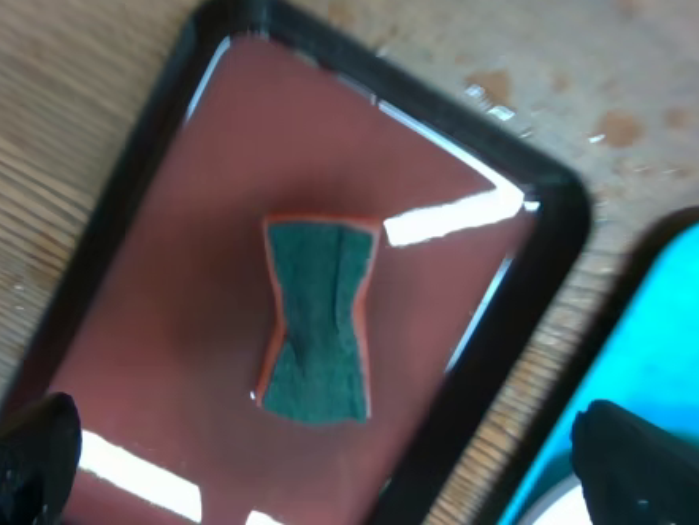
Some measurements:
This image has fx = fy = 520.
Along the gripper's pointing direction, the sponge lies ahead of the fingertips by 115mm.
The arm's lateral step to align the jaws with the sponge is 3mm left.
